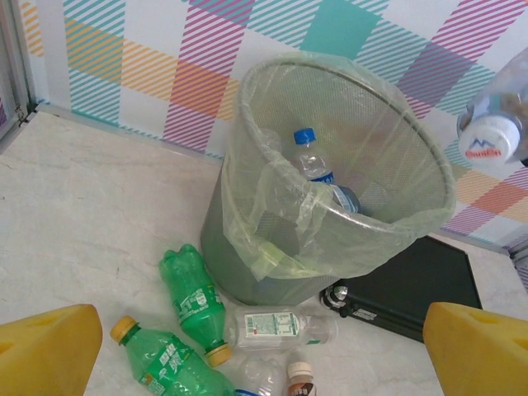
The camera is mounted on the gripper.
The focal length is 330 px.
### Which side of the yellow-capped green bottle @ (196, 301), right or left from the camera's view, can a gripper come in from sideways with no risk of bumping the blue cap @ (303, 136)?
Left

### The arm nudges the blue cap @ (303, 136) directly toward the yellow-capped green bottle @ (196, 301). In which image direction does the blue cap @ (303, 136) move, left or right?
Left

